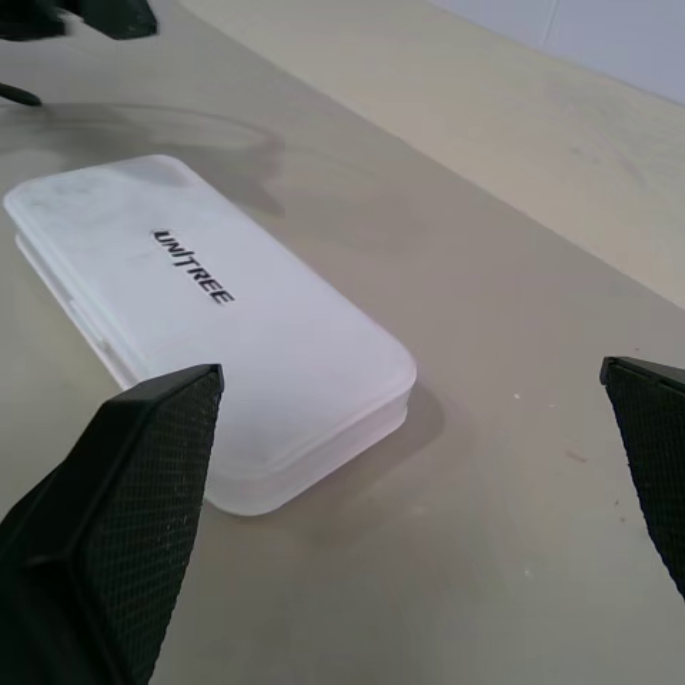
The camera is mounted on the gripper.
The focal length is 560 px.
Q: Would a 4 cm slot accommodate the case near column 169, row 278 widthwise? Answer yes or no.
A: No
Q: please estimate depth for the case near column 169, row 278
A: Approx. 22.1 cm
